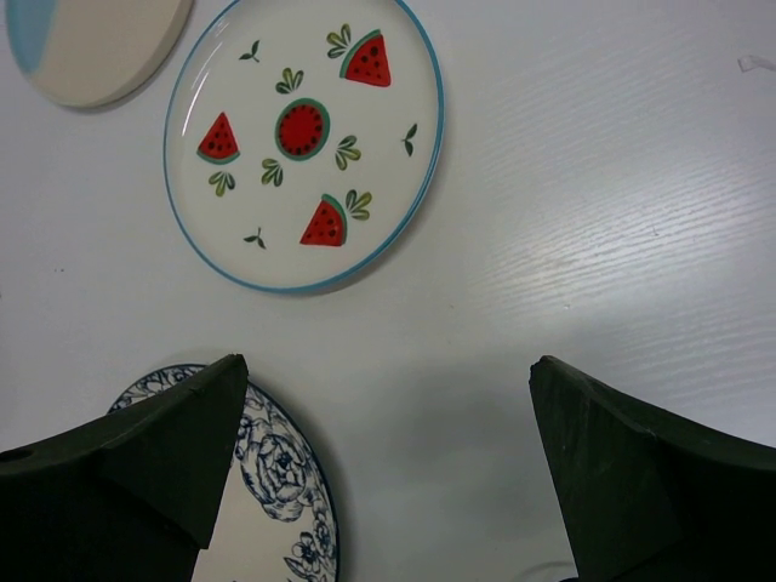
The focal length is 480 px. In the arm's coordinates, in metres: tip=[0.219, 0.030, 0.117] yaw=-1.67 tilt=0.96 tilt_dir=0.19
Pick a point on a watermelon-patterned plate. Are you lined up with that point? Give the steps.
Watermelon-patterned plate: pixel (306, 115)
Where the gripper would land if it went straight down: (478, 343)
Offset right in the picture ≈ -0.110 m
Offset up in the picture ≈ 0.148 m
Picture right, in the arm's axes = (cos(yaw), sin(yaw)) = (cos(-1.67), sin(-1.67)) = (-0.099, -0.995)
Picture up, in the arm's axes = (-sin(yaw), cos(yaw)) = (0.995, -0.099)
Move = offset right × picture right + offset up × picture up = -0.110 × (-0.099, -0.995) + 0.148 × (0.995, -0.099) = (0.158, 0.095) m
Goal = tip + move = (0.219, 0.030) + (0.158, 0.095) = (0.377, 0.125) m
Length of the move = √(0.158² + 0.095²) = 0.184 m
Lined up (within 0.02 m)? 0.184 ≥ 0.02, so no
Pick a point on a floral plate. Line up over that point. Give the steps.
Floral plate: pixel (275, 526)
Where the gripper would land if it went straight down: (478, 343)
Offset right in the picture ≈ -0.134 m
Offset up in the picture ≈ -0.123 m
Picture right, in the arm's axes = (cos(yaw), sin(yaw)) = (cos(-1.67), sin(-1.67)) = (-0.099, -0.995)
Picture up, in the arm's axes = (-sin(yaw), cos(yaw)) = (0.995, -0.099)
Move = offset right × picture right + offset up × picture up = -0.134 × (-0.099, -0.995) + (-0.123) × (0.995, -0.099) = (-0.109, 0.146) m
Goal = tip + move = (0.219, 0.030) + (-0.109, 0.146) = (0.110, 0.176) m
Length of the move = √((-0.109)² + 0.146²) = 0.182 m
Lined up before moving (within 0.02 m)? 0.182 ≥ 0.02, so no
